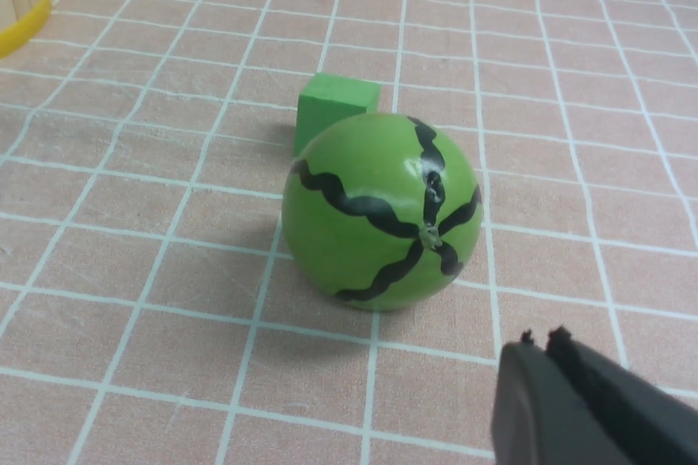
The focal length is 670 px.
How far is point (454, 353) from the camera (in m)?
0.26
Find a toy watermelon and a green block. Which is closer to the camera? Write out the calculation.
Toy watermelon: pixel (380, 192), depth ≈ 22.9 cm
Green block: pixel (337, 96), depth ≈ 32.9 cm
Depths: 22.9 < 32.9
Answer: toy watermelon
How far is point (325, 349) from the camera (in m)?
0.26
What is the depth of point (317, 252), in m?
0.24
